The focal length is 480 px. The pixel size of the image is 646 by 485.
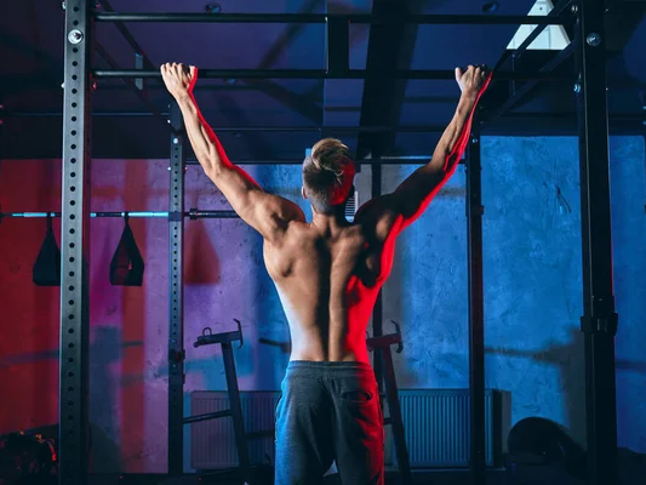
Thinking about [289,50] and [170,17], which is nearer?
[170,17]

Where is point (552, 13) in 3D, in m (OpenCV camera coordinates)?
(1.00, -1.00, 2.11)

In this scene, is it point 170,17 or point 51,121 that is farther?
point 51,121

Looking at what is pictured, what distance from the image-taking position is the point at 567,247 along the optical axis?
190 inches

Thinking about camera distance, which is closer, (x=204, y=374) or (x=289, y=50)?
(x=289, y=50)

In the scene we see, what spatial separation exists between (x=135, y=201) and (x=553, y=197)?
13.9 ft

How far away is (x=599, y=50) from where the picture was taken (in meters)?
1.94

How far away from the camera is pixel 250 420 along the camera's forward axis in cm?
462

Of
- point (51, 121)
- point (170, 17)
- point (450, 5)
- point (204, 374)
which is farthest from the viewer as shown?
point (204, 374)

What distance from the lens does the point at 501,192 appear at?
485 cm

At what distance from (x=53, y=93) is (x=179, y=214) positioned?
1350 millimetres

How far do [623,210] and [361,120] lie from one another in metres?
2.91

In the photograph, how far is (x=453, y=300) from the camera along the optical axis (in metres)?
4.82

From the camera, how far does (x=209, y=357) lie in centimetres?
482

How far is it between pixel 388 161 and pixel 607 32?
5.29 ft

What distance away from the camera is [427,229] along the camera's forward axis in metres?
4.83

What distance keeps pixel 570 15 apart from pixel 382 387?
357 centimetres

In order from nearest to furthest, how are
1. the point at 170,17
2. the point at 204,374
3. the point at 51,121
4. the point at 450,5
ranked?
the point at 170,17
the point at 450,5
the point at 51,121
the point at 204,374

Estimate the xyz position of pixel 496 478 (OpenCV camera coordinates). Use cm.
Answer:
(156, 213, 435)

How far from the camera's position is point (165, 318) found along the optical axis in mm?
4845

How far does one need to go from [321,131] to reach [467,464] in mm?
3370

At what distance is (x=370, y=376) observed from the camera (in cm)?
190

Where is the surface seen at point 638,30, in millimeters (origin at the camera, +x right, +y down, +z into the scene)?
(1939, -1302, 2980)
